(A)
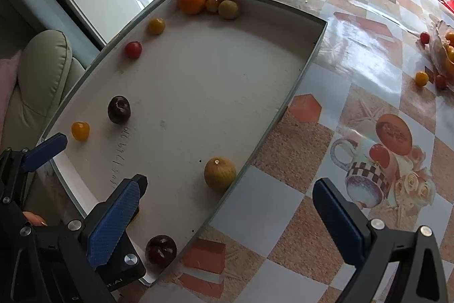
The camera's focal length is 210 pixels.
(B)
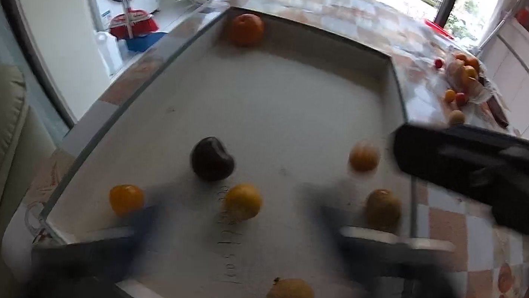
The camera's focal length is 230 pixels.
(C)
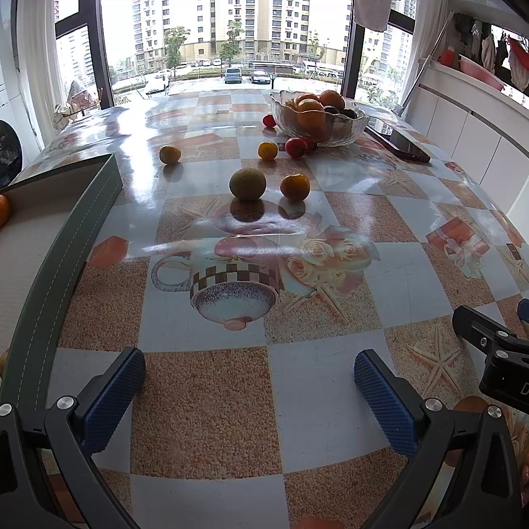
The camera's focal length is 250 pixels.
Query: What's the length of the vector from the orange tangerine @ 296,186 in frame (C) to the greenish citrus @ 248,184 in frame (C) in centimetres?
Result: Best guess: 3.6 centimetres.
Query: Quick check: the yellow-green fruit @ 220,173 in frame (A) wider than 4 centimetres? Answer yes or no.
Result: No
